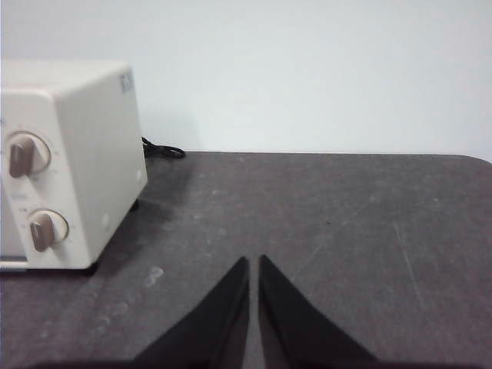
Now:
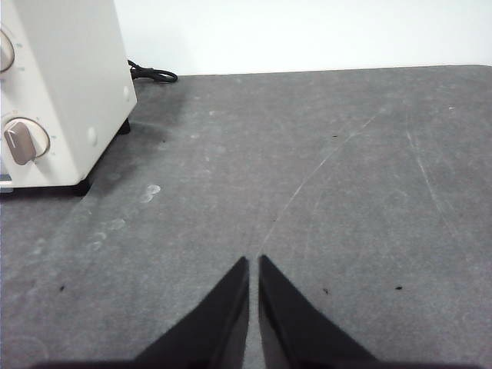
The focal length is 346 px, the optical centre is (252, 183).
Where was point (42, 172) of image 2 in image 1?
[57, 256]
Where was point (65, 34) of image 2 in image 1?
[94, 136]
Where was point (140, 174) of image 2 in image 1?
[145, 255]
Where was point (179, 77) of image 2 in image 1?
[186, 153]
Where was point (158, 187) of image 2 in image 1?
[161, 270]
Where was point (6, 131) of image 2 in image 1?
[32, 223]
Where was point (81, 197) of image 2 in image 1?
[88, 278]
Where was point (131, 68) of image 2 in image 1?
[144, 145]
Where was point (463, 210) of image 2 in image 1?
[444, 310]
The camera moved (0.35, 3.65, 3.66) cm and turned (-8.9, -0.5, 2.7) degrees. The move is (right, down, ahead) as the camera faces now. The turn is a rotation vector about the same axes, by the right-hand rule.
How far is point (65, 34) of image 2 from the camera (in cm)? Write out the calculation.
Match in image 1: (94, 136)
Lens distortion: small
Without the rotation = (94, 136) rotated by (8.9, 0.5, -2.7) degrees = (89, 88)
Parallax in y = 88 - 34 = 54 px
Pixels from centre = 88 - 183 = -95 px
Depth = (focal length × move down - pixels from centre × move ahead) / parallax = (346 × 3.65 - (-95) × 3.66) / 54 = (1262.9 - (-347.7)) / 54 = 1610.6 / 54 = 29.8 cm
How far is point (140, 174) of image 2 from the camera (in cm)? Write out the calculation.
Match in image 1: (145, 255)
Lens distortion: small
Without the rotation = (145, 255) rotated by (8.9, 0.5, -2.7) degrees = (153, 205)
Parallax in y = 205 - 174 = 31 px
Pixels from centre = 205 - 183 = 22 px
Depth = (focal length × move down - pixels from centre × move ahead) / parallax = (346 × 3.65 - 22 × 3.66) / 31 = (1262.9 - 80.52) / 31 = 1182.38 / 31 = 38.1 cm
